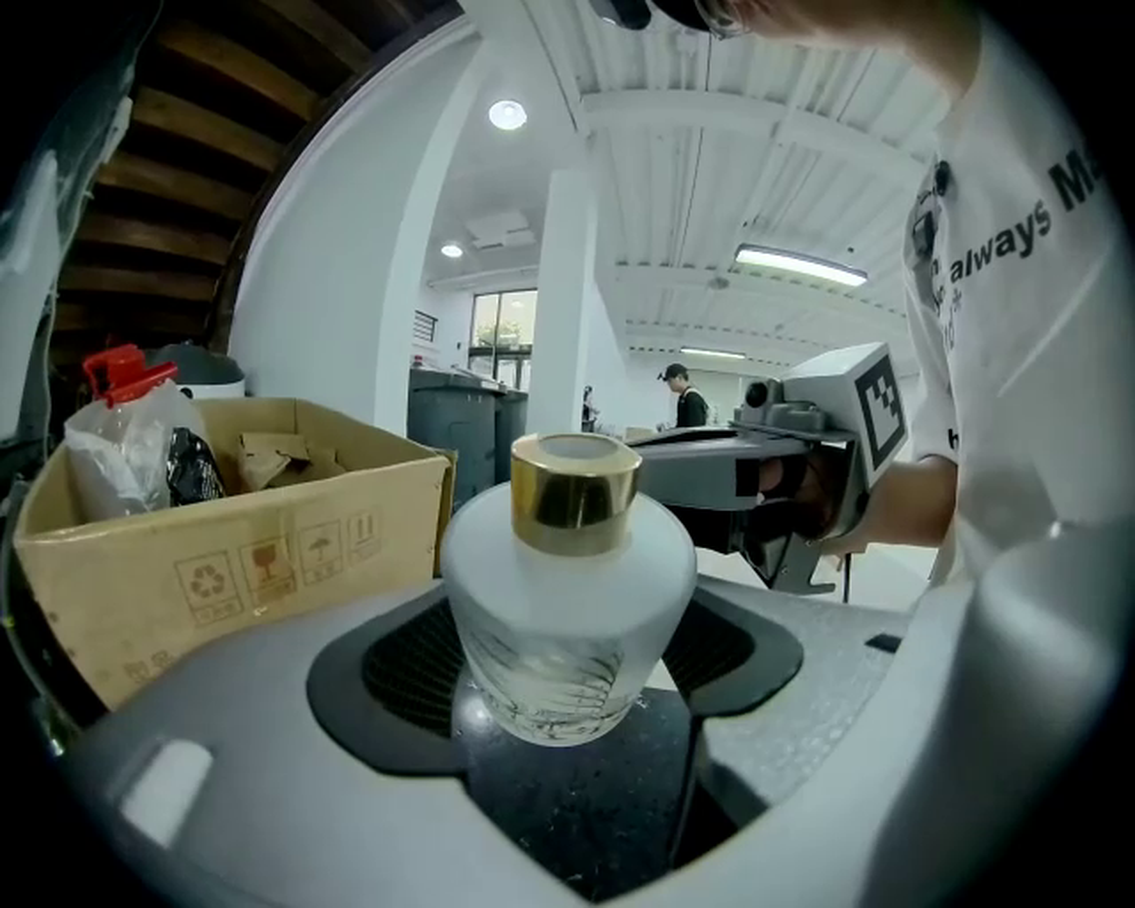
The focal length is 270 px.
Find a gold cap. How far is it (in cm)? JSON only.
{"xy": [573, 483], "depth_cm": 6.8}
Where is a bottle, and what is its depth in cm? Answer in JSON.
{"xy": [570, 571], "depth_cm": 7.4}
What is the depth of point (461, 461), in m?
0.988
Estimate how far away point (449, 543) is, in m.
0.088
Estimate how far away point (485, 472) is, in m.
1.174
